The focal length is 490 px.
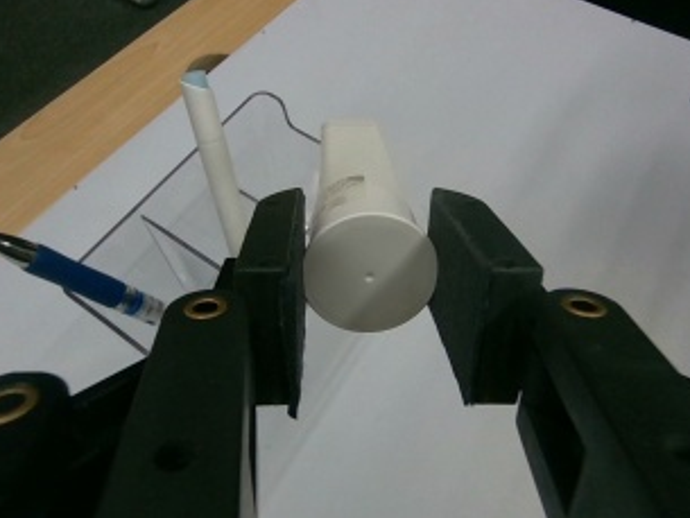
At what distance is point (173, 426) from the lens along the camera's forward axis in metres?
0.054

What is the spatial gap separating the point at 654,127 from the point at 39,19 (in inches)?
64.48

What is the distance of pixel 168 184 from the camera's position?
0.214m

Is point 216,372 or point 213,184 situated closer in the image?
point 216,372

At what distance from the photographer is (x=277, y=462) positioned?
0.256m

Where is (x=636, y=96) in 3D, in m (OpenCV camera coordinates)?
(0.226, -0.126, 0.381)

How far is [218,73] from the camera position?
38.5 cm

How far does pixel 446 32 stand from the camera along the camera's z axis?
0.410 m

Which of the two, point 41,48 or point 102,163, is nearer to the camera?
point 102,163

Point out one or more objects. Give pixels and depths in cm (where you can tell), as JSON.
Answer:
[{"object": "white marker", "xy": [216, 161], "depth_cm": 21.5}, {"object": "blue pen", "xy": [75, 279], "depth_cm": 18.2}, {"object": "white tube", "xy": [365, 243]}]

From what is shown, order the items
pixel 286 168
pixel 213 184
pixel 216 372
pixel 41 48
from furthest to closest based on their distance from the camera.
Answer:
1. pixel 41 48
2. pixel 286 168
3. pixel 213 184
4. pixel 216 372

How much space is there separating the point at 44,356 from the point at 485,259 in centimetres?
28.3

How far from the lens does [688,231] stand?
327mm

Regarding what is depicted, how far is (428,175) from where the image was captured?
343 mm

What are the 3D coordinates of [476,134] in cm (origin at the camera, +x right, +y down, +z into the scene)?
(9.6, -9.1, 36.1)

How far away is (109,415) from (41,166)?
14.30 inches

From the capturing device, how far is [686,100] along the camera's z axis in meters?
0.380

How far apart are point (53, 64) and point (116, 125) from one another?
119.8 centimetres
